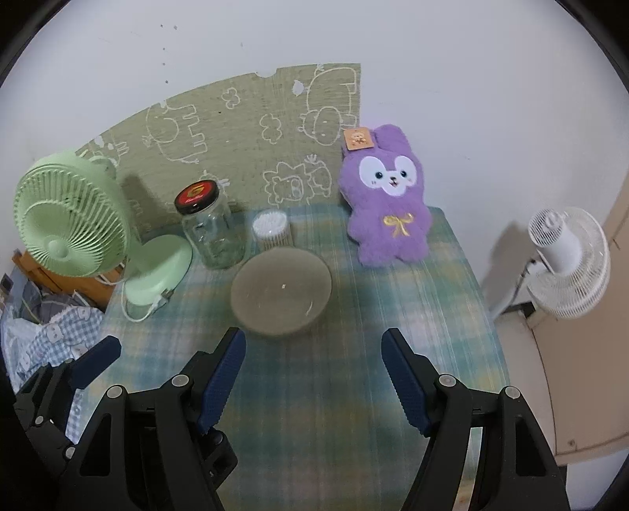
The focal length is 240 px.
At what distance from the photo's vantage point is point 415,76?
0.862 ft

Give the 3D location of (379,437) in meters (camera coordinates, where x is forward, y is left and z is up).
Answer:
(0.221, -0.076, -0.192)

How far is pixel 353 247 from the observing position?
40.2 centimetres

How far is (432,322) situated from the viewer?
11.92 inches

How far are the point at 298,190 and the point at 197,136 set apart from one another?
0.712ft

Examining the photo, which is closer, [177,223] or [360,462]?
[360,462]

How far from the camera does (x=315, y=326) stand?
32.1cm

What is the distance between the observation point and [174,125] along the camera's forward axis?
1.024ft

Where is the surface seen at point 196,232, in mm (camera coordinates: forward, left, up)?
(319, 167, 53)

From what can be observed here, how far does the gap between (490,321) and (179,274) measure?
0.524m

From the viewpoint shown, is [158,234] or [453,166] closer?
[453,166]

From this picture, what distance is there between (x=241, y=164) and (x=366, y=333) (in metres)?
0.345

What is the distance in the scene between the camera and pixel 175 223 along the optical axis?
0.484 m

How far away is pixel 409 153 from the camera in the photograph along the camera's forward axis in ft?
1.057

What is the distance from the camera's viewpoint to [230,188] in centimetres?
42.8

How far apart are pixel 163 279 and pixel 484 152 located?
662 mm

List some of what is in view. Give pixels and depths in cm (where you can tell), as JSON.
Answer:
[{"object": "plaid tabletop", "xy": [413, 314], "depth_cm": 31.4}, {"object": "glass jar", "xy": [210, 232]}]

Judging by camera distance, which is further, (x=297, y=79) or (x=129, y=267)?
(x=129, y=267)
